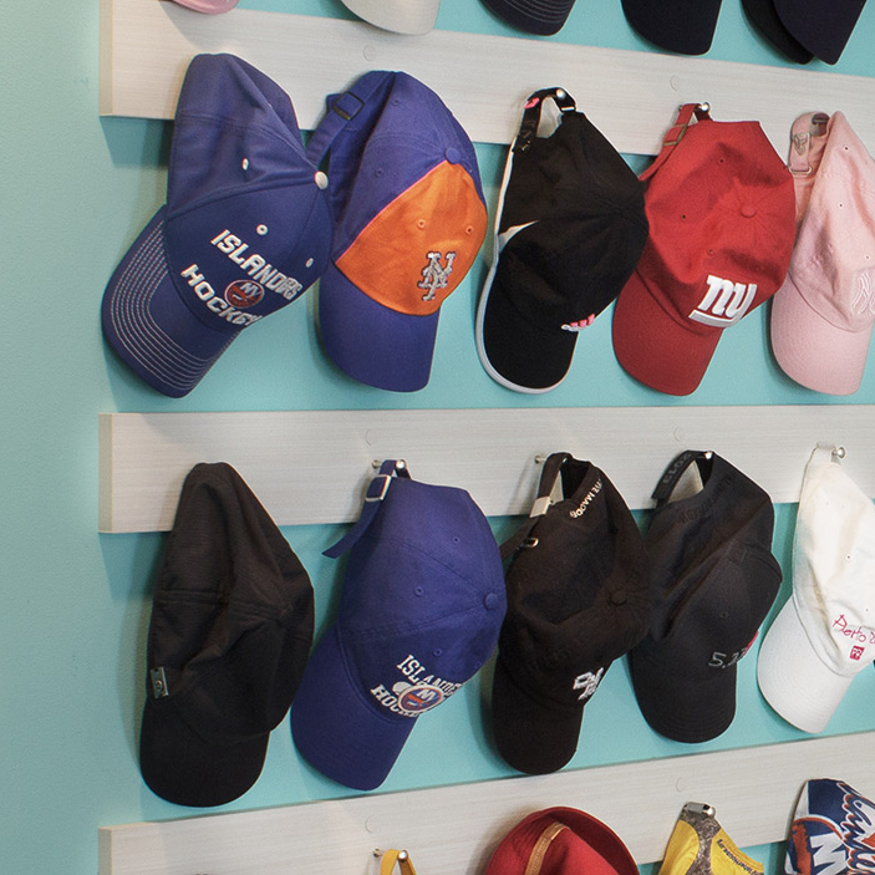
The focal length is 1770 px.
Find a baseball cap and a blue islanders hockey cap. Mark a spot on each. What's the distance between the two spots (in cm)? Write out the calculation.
Baseball cap: pixel (220, 642), depth ≈ 138.1 cm
Blue islanders hockey cap: pixel (218, 229), depth ≈ 133.9 cm
Difference across the image ≈ 31.7 cm
Depth difference = 138.1 - 133.9 = 4.2 cm
Distance = √(difference across the image² + depth difference²) = √(31.7² + 4.2²) = 32.0 cm
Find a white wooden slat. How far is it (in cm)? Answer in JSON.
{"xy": [504, 454], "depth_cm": 153.3}
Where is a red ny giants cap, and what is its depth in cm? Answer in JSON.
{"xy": [703, 248], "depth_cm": 155.5}
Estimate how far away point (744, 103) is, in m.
1.611
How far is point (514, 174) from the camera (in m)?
1.508
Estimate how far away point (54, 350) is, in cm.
140.0
